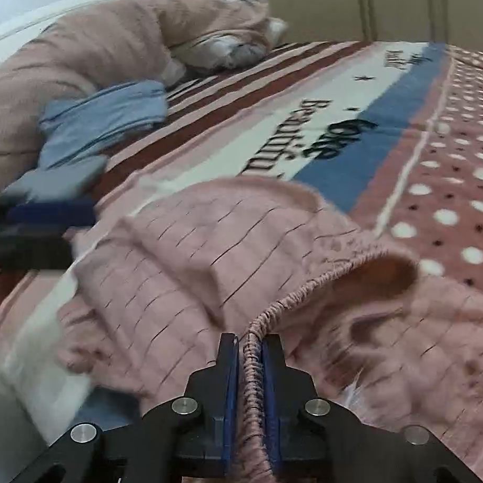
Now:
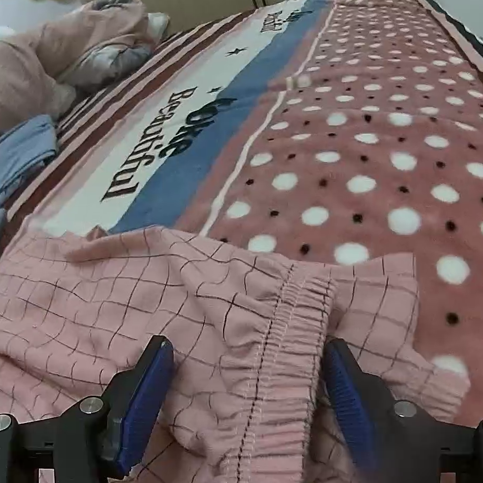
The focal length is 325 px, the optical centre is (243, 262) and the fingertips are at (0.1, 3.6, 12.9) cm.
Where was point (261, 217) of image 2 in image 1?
[426, 243]
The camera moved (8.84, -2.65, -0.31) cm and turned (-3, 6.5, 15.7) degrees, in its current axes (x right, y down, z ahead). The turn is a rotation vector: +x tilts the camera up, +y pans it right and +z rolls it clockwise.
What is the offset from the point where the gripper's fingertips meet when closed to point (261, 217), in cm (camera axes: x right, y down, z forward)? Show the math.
Same point in image 1: (426, 243)
Lens distortion: too large to triangulate
Depth ≈ 22.8 cm
Right of the camera = (x - centre x) · depth / focal length = (261 - 243) · 22.8 / 325 = 1.3 cm
Down from the camera = (y - centre y) · depth / focal length = (217 - 262) · 22.8 / 325 = -3.2 cm
Offset = (right, down, depth) - fingertips = (1.3, -3.2, 22.8) - (0.1, 3.6, 12.9) = (1.2, -6.8, 9.9) cm
Would the fingertips close on that exact spot? no
